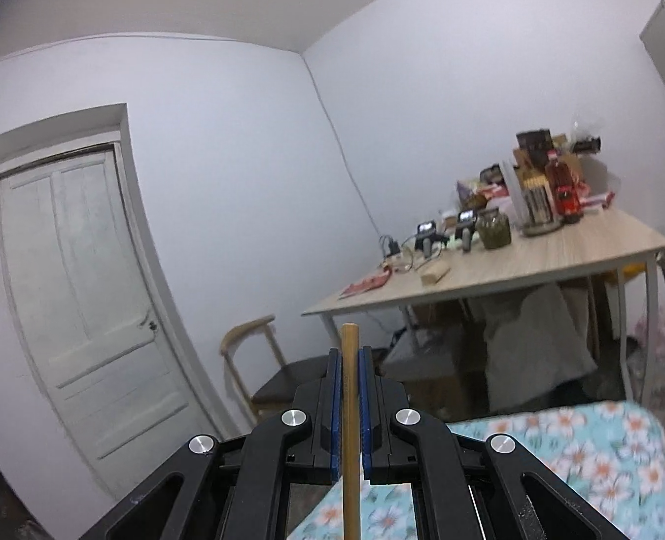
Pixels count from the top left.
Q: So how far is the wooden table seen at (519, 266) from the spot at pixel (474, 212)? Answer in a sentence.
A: Measured point to point, the wooden table seen at (519, 266) and the spot at pixel (474, 212) are 22.7 inches apart.
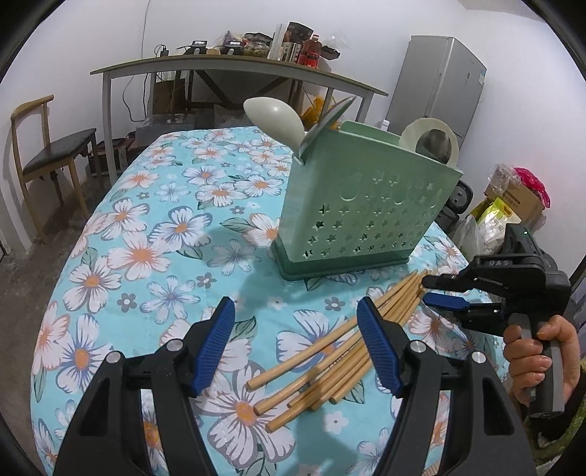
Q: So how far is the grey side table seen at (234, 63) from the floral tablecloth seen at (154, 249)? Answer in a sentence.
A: Measured point to point, the grey side table seen at (234, 63) and the floral tablecloth seen at (154, 249) are 30.0 inches apart.
